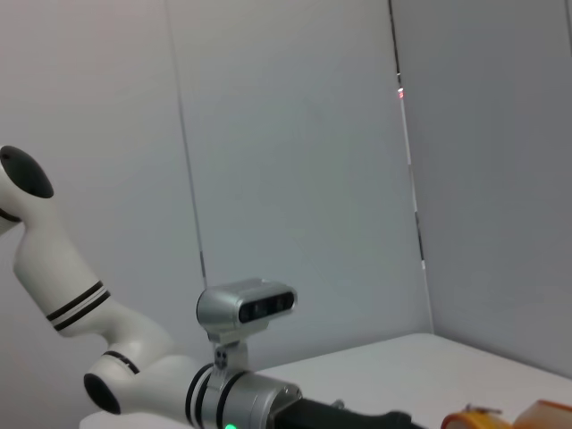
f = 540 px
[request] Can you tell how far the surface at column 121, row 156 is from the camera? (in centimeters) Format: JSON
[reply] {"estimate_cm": 86}
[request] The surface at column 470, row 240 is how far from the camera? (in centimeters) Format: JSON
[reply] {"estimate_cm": 91}
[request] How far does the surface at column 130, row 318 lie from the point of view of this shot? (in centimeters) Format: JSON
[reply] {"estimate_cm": 52}
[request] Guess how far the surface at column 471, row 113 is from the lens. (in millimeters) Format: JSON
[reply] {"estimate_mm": 862}
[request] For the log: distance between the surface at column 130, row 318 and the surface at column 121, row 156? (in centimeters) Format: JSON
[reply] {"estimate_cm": 40}
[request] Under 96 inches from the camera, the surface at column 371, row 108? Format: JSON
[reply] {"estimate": true}
